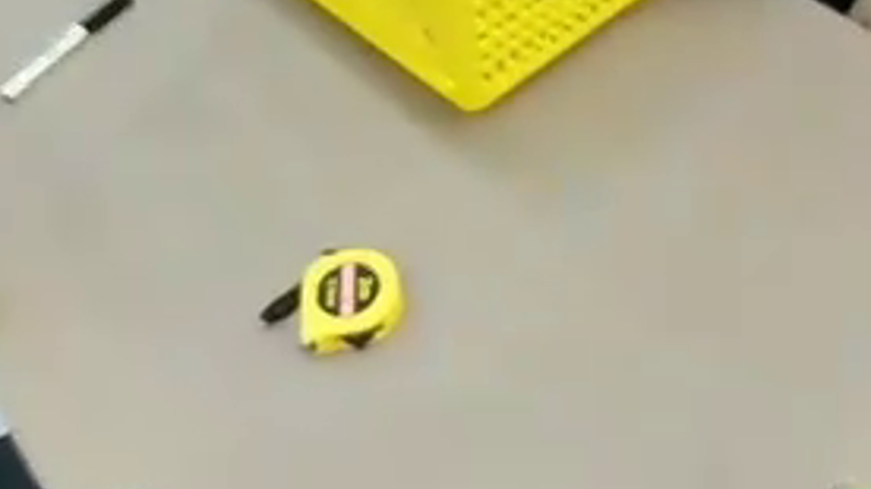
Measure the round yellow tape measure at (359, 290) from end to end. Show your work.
Physical span ≈ 7.0 cm
Edges: (302, 343), (390, 262)
Apparent span = √((390 - 302)² + (343 - 262)²) = 120 px
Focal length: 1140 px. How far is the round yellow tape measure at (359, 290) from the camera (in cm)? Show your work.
Depth = focal length · physical span / apparent span = 1140 · 7.0 / 120 = 66.5 cm
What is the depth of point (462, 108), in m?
0.745
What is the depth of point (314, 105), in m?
0.790
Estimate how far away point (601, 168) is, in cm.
70.9
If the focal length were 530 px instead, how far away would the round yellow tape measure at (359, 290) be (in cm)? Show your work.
Depth = focal length · physical span / apparent span = 530 · 7.0 / 120 = 30.9 cm
